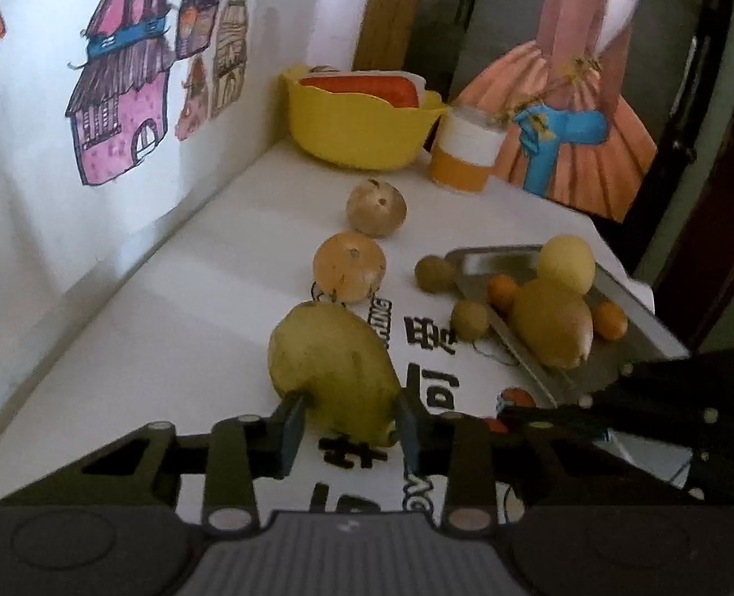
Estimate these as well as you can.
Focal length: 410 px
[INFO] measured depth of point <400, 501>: 16.7 cm
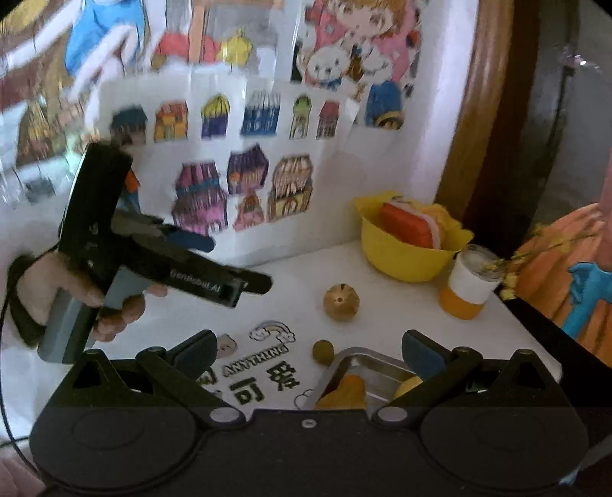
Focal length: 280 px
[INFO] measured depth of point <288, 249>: 49.3 cm
